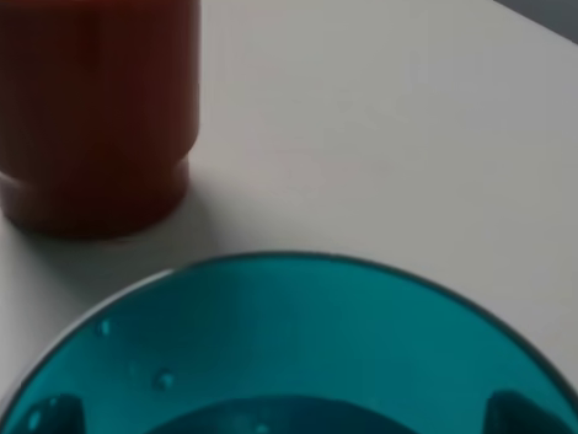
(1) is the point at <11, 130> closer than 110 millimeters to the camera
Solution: Nope.
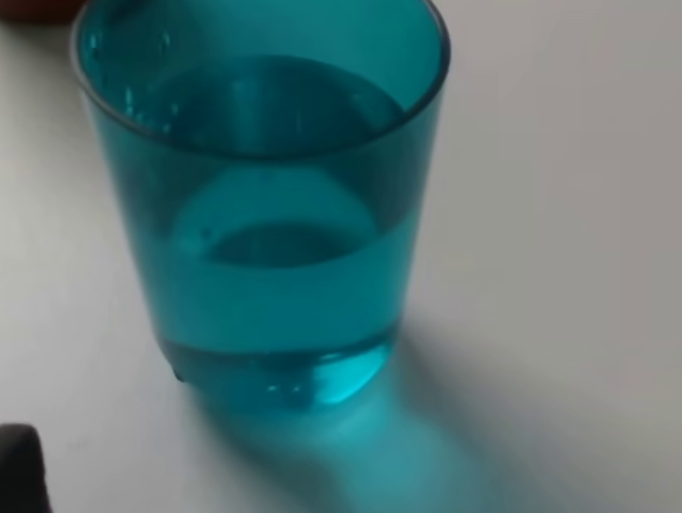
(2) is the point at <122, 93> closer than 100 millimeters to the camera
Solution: Nope.
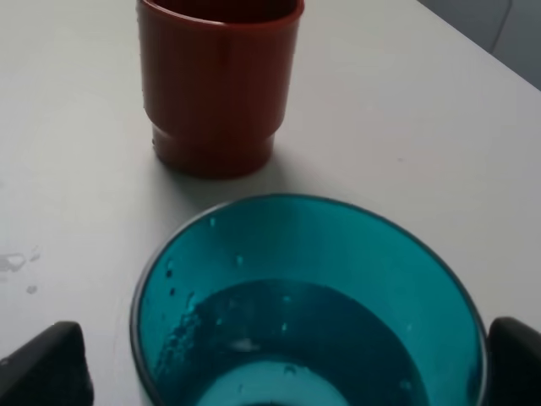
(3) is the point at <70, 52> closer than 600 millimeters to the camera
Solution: Yep.
